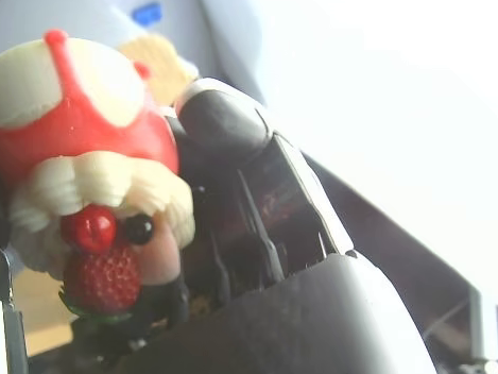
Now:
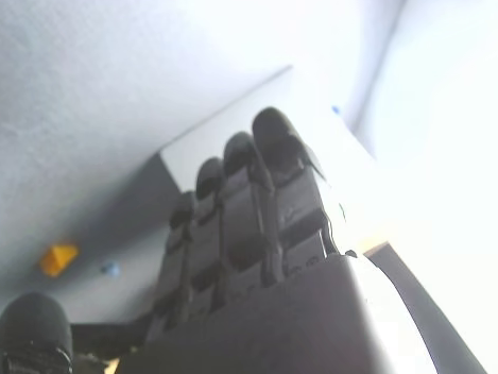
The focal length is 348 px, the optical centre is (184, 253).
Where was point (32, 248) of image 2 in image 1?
out of view
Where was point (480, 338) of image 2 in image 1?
[413, 214]
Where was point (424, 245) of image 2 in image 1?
[324, 133]
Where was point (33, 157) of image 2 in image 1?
out of view
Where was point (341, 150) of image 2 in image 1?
[99, 19]
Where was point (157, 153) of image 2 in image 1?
out of view
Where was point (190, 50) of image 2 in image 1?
out of view
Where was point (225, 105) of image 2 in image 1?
out of view
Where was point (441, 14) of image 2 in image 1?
out of view
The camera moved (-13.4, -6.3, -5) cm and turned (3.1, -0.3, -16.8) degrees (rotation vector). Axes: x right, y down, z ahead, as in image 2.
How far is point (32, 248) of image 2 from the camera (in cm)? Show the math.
Match in image 1: out of view, so can't triangulate
Estimated depth ≈ 37.5 cm
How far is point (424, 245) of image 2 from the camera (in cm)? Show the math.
Match in image 1: (324, 133)
Lens distortion: small
Without the rotation = (324, 133) rotated by (-3.1, 0.3, 16.8) degrees = (350, 198)
Shift in x = 350 − 424 = -74 px
Pixels from centre = 350 − 184 = 166 px
Depth = (focal length × move right − pixels from centre × move ahead) ÷ shift = (348 × (-13.4) − 166 × (-5)) ÷ (-74) = (-4663.2 − (-830)) ÷ (-74) = -3833.2 ÷ (-74) = 51.8 cm
